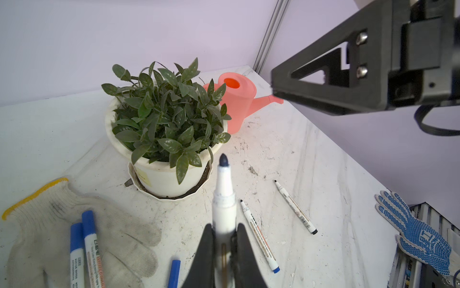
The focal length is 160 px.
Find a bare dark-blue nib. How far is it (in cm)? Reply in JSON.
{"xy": [222, 161], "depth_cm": 8.8}
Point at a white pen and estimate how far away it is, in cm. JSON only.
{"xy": [293, 204], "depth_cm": 36.6}
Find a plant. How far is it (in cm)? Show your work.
Position in the image: (170, 116)
Edge pixels: (114, 126), (230, 117)
Apparent size = sqrt((230 - 114)^2 + (126 - 117)^2) = 116 px
Actual size: about 15.5 cm
Depth = focal length * actual size / apparent size = 160 * 15.5 / 116 = 21.4 cm
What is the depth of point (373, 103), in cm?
10.5
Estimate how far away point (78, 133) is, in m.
0.33
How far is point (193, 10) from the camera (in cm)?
42.9
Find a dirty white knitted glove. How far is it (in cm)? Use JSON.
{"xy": [45, 214], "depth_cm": 24.0}
